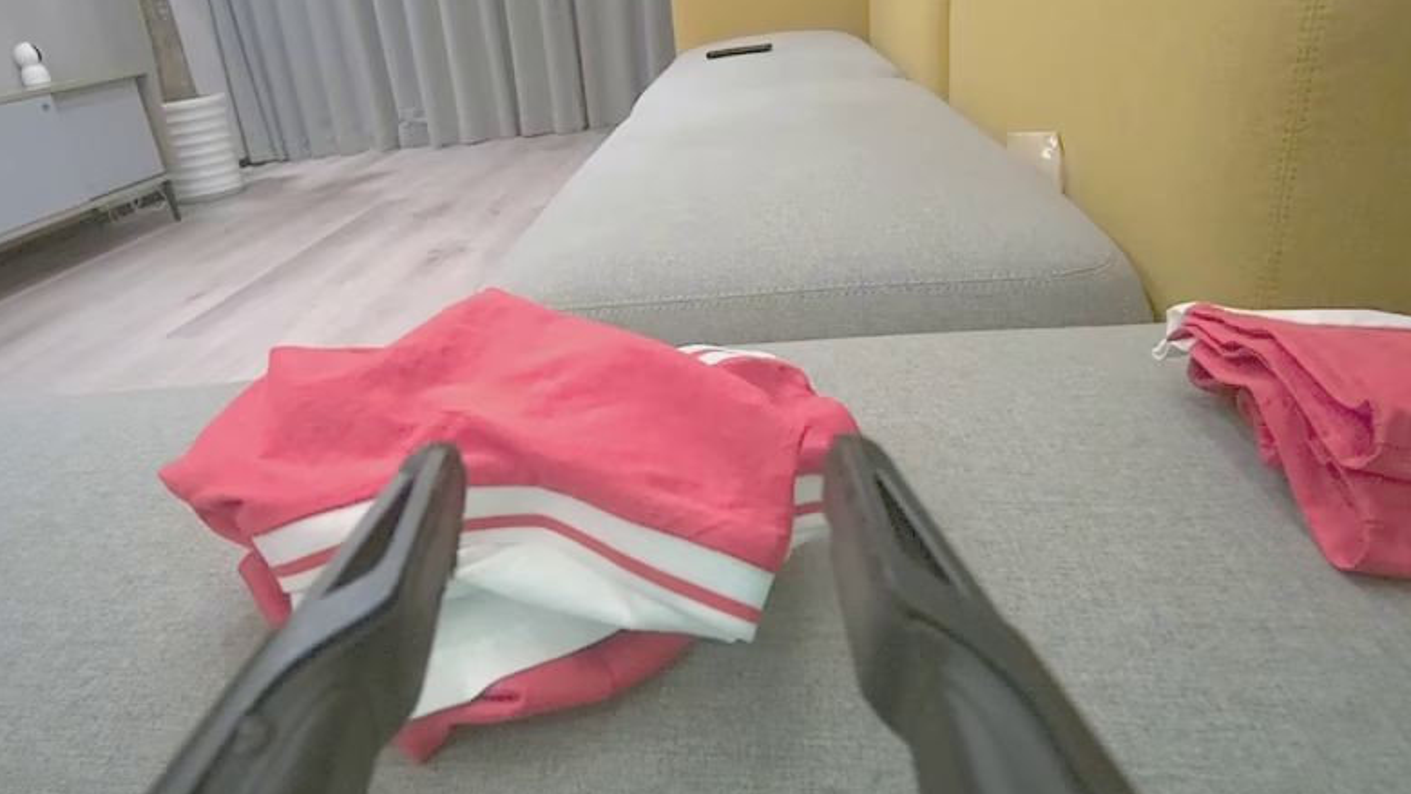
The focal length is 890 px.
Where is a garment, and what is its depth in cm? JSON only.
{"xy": [642, 445], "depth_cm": 22.4}
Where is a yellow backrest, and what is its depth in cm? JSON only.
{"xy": [1375, 0], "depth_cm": 49.7}
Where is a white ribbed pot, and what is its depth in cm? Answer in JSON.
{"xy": [200, 122], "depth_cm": 330.4}
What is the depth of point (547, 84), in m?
3.856
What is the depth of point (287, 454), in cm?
25.6
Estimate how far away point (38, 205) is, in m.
2.477
